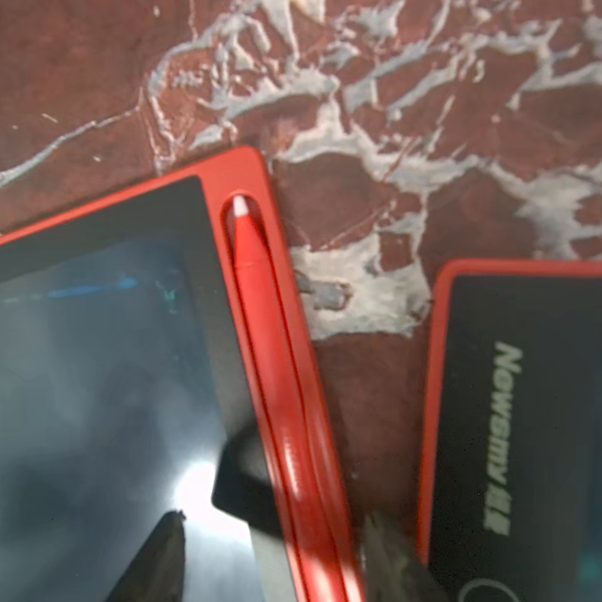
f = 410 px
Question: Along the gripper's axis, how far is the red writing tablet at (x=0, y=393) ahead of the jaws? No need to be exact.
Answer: 4 cm

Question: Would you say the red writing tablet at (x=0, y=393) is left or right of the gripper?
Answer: left

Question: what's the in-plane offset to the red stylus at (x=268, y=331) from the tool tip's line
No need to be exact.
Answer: left: 0 cm and up: 4 cm

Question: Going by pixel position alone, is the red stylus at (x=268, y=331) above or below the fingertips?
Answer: above

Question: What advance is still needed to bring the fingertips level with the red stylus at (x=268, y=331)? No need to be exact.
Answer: 2 cm

